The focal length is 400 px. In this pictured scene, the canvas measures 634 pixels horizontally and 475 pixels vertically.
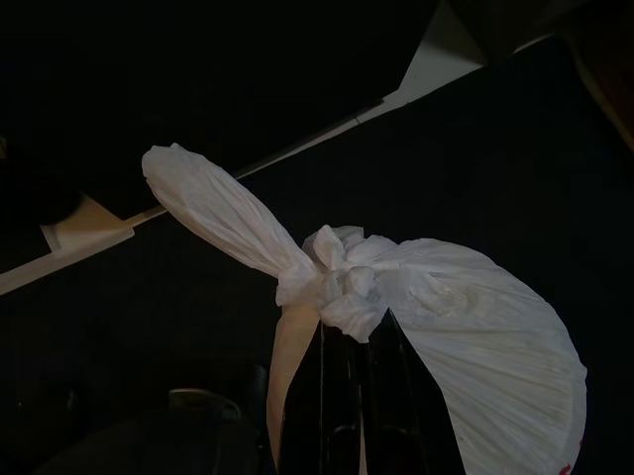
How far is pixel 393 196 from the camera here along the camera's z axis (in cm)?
65.5

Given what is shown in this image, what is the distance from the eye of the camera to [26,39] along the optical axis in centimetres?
25.8

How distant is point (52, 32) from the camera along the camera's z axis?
262 mm

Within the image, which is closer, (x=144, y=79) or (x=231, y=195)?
(x=231, y=195)

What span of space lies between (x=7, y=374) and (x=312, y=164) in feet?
1.79

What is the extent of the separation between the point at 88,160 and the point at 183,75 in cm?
13.6

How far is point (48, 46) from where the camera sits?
0.27m

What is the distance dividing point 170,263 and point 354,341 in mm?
586

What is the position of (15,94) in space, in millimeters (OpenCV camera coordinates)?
(-220, -102, 291)

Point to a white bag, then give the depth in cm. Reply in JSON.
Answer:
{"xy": [467, 326], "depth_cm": 13.0}

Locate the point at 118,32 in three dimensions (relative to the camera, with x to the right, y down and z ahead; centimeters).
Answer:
(-14.3, -14.5, 28.5)

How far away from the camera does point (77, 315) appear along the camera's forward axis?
1.944 ft

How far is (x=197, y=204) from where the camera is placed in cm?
10.7

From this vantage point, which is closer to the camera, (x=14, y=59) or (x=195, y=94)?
(x=14, y=59)

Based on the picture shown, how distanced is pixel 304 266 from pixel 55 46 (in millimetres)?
278

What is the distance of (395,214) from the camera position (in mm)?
648

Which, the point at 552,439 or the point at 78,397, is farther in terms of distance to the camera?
the point at 78,397

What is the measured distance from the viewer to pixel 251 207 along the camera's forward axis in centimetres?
11.0
